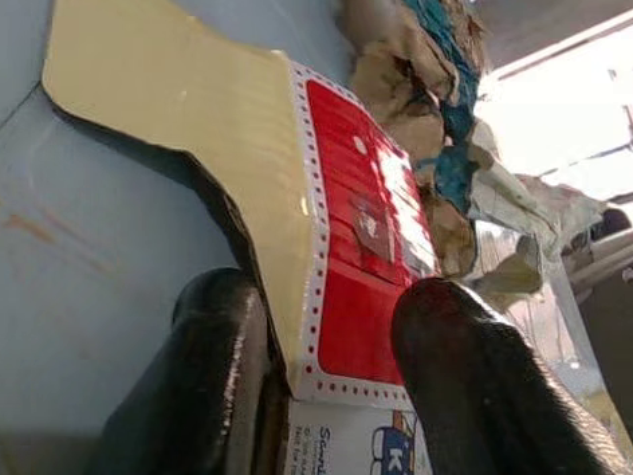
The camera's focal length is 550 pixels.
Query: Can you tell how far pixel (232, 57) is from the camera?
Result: 13.4 cm
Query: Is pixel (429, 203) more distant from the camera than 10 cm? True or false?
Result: True
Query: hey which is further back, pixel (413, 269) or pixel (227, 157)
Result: Pixel (413, 269)
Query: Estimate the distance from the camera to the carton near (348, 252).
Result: 12.8 cm
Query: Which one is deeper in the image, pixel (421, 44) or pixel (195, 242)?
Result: Pixel (421, 44)
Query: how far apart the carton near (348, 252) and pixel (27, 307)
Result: 6.9 cm
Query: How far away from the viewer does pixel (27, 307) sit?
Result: 8.3 cm
